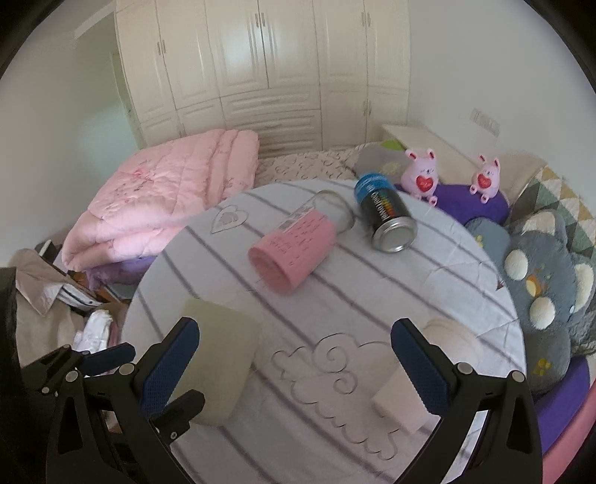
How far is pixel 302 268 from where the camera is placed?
0.809 feet

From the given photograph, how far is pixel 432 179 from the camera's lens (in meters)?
0.56

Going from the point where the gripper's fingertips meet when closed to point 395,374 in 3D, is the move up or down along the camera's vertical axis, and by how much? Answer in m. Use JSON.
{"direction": "down", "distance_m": 0.066}

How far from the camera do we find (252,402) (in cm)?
18.9

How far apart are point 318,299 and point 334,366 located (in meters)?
0.08

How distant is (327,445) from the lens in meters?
0.15

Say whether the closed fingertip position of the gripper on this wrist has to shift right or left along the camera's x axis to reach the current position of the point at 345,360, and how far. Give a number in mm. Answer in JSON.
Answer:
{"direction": "right", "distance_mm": 51}

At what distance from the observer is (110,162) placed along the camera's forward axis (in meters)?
2.16

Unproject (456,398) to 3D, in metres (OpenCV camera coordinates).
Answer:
(0.051, 0.044, 0.048)

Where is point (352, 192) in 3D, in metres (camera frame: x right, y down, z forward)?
(0.107, -0.115, 0.397)

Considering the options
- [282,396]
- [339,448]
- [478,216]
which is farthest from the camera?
[478,216]

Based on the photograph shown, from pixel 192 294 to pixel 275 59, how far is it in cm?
184.1

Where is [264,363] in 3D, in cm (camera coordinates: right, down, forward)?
(-2.9, 11.0, 21.8)

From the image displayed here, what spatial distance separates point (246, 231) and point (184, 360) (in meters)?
0.28

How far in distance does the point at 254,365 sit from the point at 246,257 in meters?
0.15

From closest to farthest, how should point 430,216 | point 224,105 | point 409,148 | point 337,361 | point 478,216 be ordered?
point 337,361 → point 430,216 → point 478,216 → point 409,148 → point 224,105

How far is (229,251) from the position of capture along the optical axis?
12.81 inches

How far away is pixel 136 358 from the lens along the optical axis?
21.9 centimetres

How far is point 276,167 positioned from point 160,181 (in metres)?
0.75

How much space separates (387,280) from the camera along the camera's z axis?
27.1 cm

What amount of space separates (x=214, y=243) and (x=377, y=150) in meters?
1.15

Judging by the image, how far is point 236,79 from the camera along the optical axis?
1.37 meters

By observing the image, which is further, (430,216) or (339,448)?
(430,216)

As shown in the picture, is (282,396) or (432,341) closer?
(432,341)

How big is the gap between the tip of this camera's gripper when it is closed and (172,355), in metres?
0.07

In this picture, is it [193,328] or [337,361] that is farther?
[337,361]

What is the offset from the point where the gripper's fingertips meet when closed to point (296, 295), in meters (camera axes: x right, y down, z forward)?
(0.003, 0.010, 0.142)
